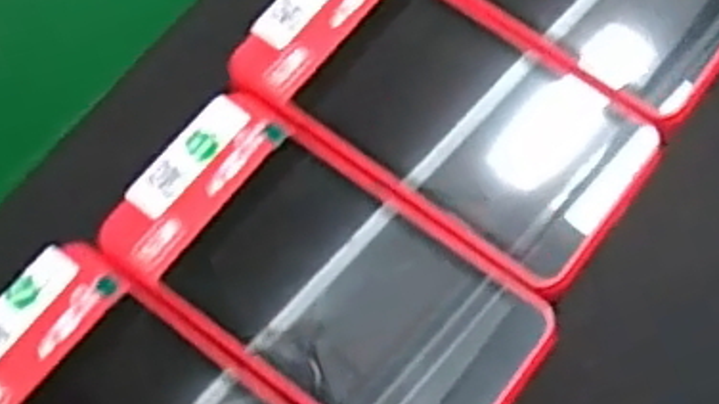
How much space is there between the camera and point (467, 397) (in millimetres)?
283

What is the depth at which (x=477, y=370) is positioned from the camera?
28.5 centimetres

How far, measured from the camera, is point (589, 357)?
299 mm

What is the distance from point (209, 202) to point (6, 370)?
7.0cm

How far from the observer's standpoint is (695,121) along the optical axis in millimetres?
320

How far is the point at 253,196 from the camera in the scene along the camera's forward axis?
308 mm

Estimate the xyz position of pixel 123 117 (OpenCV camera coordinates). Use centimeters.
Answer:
(-7.3, -2.6, 33.6)

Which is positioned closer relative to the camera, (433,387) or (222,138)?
(433,387)

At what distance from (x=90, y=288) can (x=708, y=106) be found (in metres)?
0.188

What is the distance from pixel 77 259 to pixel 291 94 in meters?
0.077

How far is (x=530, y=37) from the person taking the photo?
32.4 centimetres

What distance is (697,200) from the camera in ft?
1.026

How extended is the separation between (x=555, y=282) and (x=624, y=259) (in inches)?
1.09

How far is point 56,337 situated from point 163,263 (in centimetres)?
3.4

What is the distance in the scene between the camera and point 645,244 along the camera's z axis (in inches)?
12.12

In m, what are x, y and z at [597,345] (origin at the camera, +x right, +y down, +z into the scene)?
(0.067, 0.040, 0.300)

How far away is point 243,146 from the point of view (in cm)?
31.0

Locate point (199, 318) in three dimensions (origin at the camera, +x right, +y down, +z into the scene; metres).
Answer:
(-0.043, 0.031, 0.289)

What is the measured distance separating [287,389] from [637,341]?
0.099 meters

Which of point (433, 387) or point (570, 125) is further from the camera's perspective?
point (570, 125)
